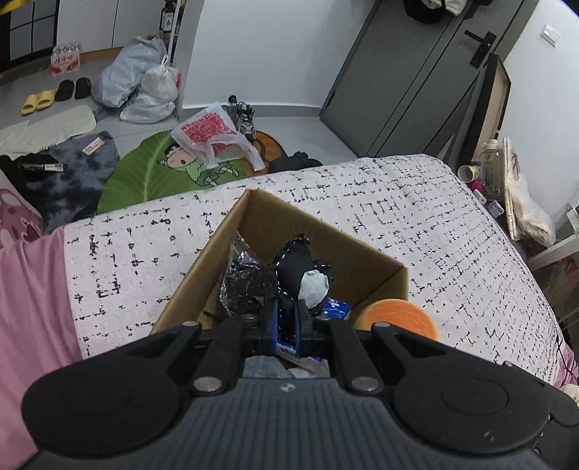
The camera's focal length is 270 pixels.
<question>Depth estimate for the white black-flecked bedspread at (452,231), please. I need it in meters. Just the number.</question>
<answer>0.458</answer>
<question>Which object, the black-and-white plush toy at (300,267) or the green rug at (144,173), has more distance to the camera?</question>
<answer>green rug</answer>
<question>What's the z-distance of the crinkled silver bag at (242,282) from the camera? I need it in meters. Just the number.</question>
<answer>0.198</answer>
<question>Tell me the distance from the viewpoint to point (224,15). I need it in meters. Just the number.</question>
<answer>0.790</answer>
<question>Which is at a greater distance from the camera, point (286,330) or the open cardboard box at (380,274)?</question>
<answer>open cardboard box at (380,274)</answer>
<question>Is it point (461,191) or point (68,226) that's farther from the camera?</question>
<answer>point (461,191)</answer>
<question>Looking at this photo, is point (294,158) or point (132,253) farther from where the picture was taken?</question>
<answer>point (294,158)</answer>
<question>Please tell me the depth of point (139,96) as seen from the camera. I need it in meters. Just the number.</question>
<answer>0.961</answer>
